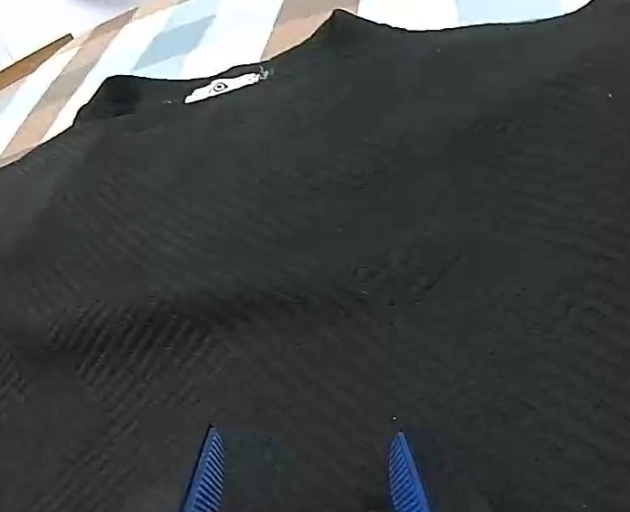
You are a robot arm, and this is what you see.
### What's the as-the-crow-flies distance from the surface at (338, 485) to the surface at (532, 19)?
About 285 millimeters.

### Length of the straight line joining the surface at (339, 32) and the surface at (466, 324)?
About 224 millimeters.

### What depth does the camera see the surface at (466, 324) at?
About 172 millimeters.

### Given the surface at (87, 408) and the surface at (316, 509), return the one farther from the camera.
The surface at (87, 408).

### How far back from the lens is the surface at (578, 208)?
About 180 millimeters.

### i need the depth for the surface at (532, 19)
About 296 millimeters.

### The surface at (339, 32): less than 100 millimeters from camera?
No.

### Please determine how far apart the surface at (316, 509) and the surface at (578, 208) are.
About 134 millimeters.

